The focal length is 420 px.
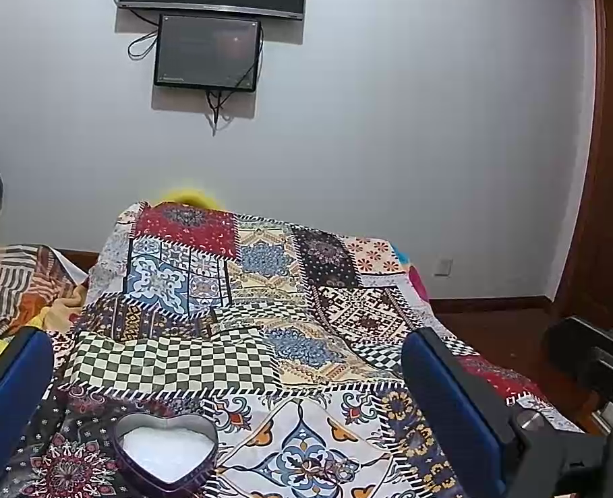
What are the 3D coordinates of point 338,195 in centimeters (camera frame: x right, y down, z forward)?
(14.0, -22.8, 178.6)

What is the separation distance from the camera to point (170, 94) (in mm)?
1492

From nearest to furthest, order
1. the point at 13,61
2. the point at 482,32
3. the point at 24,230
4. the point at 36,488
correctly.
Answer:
the point at 36,488, the point at 13,61, the point at 24,230, the point at 482,32

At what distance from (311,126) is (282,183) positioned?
0.269 metres

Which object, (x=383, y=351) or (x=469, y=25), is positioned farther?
(x=469, y=25)

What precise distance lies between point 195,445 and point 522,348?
195.0 centimetres

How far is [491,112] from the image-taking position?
180.6cm

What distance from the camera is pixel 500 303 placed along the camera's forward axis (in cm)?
220.5

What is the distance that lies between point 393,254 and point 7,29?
173.2 centimetres

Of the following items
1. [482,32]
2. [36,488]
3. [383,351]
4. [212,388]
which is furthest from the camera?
[482,32]

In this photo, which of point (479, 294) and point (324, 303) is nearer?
point (324, 303)

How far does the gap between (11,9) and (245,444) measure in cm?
184.6

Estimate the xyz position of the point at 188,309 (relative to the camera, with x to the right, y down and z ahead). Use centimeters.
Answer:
(-21.9, 11.7, 75.4)

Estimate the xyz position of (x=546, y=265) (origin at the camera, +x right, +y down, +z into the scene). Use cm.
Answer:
(146.8, 13.0, 220.9)

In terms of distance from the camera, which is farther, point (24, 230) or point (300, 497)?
point (24, 230)

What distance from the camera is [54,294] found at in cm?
95.1

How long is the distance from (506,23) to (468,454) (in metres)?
2.200

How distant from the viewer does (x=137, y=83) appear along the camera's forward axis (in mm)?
1446

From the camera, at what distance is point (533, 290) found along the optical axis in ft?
7.390

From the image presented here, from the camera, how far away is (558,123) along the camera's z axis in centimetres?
191.4

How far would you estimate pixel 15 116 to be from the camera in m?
1.355

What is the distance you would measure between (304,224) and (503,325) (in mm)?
1240

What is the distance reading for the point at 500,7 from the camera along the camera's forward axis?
5.397 ft
